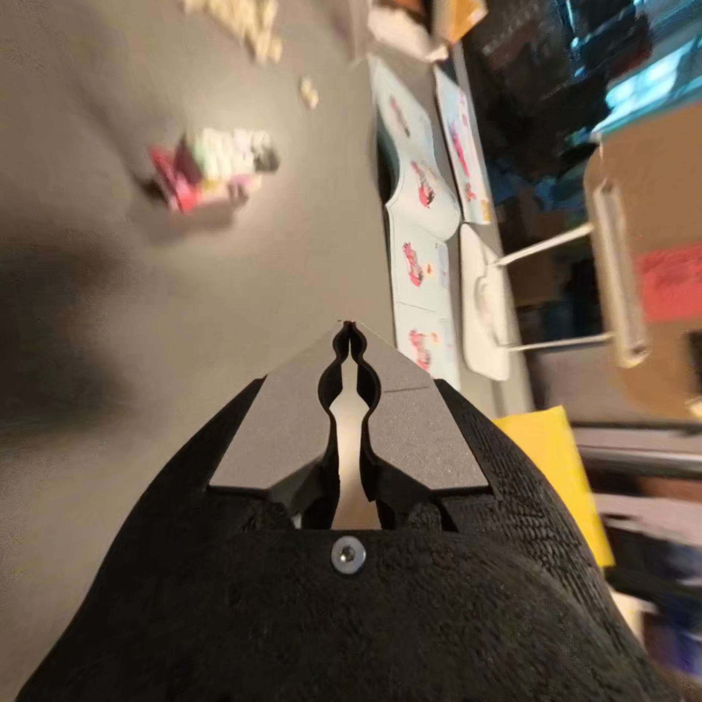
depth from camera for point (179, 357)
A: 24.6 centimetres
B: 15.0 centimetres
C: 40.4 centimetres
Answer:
B
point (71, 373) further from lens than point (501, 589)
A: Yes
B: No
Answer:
A
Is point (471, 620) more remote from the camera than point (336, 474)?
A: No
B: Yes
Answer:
A
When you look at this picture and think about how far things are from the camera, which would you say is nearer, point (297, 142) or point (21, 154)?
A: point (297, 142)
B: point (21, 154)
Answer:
B
